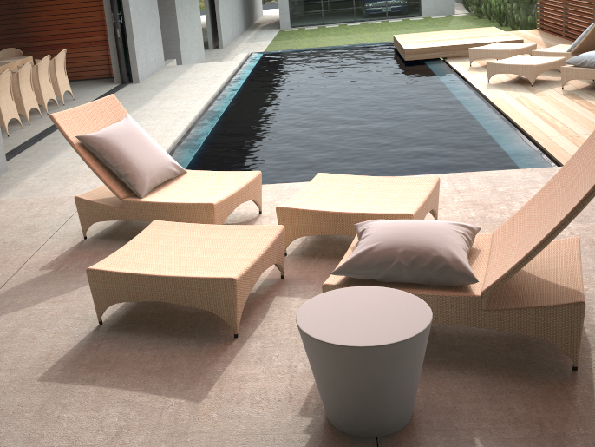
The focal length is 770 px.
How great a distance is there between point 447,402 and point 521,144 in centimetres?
512

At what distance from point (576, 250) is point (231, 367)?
62.3 inches

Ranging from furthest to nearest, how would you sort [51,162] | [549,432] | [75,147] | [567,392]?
[51,162] > [75,147] > [567,392] > [549,432]

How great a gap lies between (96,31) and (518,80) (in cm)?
1096

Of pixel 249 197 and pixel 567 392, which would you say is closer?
pixel 567 392

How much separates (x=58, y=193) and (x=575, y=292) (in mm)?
5248

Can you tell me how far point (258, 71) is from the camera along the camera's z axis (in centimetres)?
1401

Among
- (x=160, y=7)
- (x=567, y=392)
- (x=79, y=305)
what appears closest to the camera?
(x=567, y=392)

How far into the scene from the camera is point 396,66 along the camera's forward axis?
13.2 m

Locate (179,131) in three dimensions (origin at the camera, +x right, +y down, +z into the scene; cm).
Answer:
(-146, -114, 940)

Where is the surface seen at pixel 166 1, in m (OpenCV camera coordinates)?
(-3.05, -5.16, 17.37)

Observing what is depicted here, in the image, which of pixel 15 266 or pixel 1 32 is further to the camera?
pixel 1 32

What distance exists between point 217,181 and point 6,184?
3580mm

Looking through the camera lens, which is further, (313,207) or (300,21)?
(300,21)

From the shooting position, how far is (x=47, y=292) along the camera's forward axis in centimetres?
413

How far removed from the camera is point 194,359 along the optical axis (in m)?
3.32

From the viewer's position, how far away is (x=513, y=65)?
1046cm

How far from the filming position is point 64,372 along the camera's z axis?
329cm

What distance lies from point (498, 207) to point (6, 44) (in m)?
16.3

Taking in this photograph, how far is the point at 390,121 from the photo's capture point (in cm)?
904

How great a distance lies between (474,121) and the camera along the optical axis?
864cm

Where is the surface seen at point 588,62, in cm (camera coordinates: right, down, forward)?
(360, -201, 967)

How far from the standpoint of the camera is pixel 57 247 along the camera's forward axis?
15.7ft
